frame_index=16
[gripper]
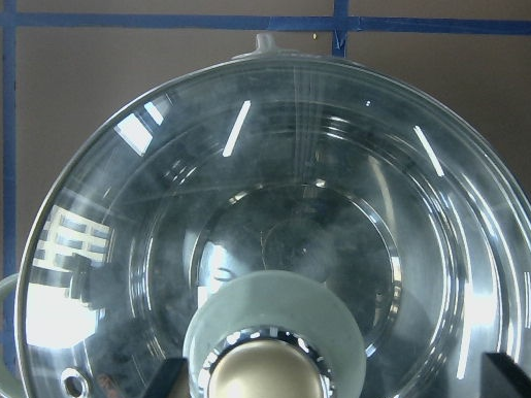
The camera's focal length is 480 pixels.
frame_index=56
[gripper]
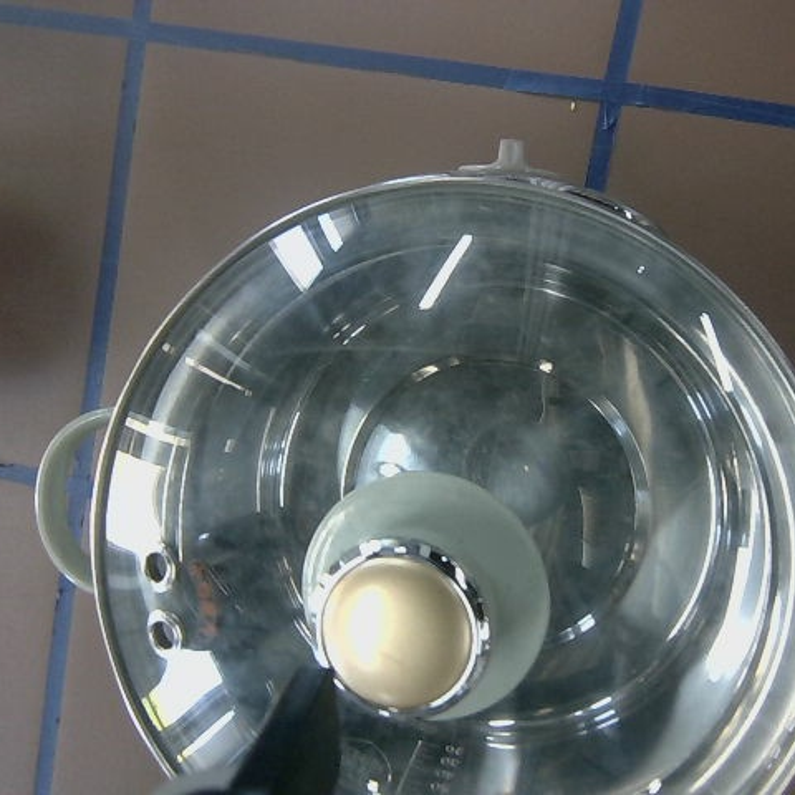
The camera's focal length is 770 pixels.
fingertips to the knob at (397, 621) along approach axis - 2.3 cm
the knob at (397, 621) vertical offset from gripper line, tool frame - Up: 0.3 cm
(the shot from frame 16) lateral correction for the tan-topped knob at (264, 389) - Left: 2.2 cm
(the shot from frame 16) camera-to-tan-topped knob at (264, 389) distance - 15.2 cm
